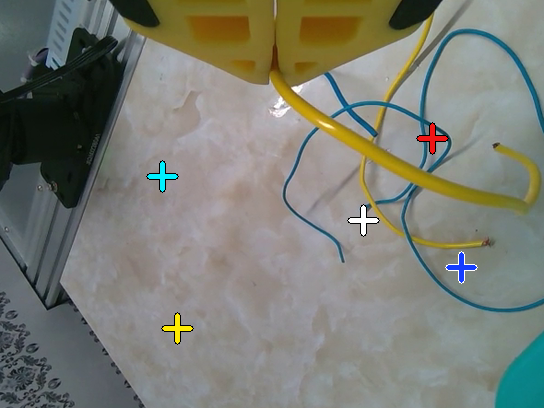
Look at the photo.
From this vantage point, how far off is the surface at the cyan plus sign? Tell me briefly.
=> Maybe 13.3 inches.
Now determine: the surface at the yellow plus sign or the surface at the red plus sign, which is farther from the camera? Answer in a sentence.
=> The surface at the yellow plus sign is further.
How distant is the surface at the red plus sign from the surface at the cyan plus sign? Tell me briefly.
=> approx 9.2 inches
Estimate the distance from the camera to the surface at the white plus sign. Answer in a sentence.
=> The camera is 9.4 inches from the surface at the white plus sign.
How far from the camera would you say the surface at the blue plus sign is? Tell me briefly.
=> Somewhere near 8.3 inches.
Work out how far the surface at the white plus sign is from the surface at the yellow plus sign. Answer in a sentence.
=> They're about 9.7 inches apart.
